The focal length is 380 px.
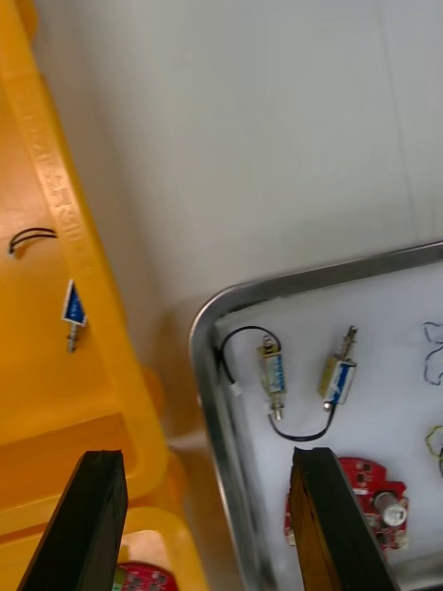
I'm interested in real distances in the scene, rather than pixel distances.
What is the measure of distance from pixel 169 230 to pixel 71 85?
0.344 feet

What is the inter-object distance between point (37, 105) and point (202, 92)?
0.10 meters

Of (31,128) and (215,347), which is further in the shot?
(215,347)

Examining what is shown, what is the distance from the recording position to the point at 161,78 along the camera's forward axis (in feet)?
0.73

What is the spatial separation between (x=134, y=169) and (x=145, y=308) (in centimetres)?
9.0

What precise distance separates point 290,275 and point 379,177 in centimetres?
9.0

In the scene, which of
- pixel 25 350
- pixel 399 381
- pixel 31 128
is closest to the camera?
pixel 31 128

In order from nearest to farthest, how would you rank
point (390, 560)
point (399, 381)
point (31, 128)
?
point (31, 128), point (399, 381), point (390, 560)

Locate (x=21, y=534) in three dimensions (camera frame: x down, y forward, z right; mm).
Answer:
(132, 206, -111)

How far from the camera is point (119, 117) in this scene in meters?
0.23

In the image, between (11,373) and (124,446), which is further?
(11,373)

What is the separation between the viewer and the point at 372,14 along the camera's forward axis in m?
0.23

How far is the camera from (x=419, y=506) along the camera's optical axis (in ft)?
0.97

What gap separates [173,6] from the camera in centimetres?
21.5

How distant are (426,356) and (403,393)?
31 mm

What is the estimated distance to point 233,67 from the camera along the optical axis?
0.738 ft

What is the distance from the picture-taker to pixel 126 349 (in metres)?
0.18

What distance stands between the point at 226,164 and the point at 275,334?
0.383ft

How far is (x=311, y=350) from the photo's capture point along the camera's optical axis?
262mm

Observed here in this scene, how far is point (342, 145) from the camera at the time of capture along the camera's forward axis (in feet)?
0.78

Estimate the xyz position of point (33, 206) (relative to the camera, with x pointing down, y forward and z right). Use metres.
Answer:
(-0.056, 0.230, -0.118)

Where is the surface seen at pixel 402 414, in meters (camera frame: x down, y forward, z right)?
(0.086, 0.277, 0.132)

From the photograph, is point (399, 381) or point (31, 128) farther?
point (399, 381)
